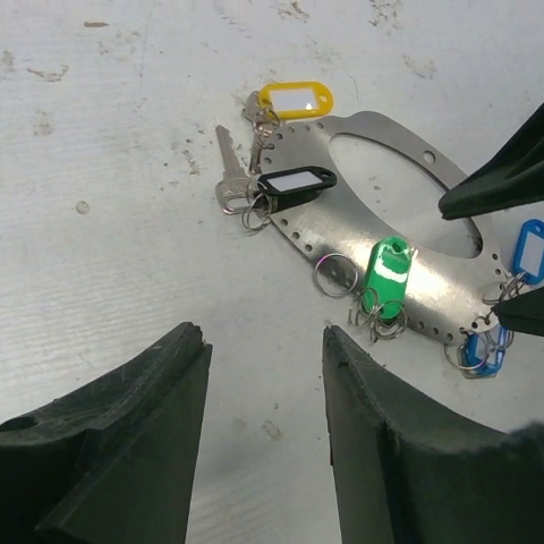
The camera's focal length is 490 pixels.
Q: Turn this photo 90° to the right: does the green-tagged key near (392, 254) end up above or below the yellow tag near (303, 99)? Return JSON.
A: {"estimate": "below"}
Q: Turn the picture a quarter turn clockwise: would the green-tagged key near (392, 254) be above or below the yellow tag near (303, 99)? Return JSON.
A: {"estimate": "below"}
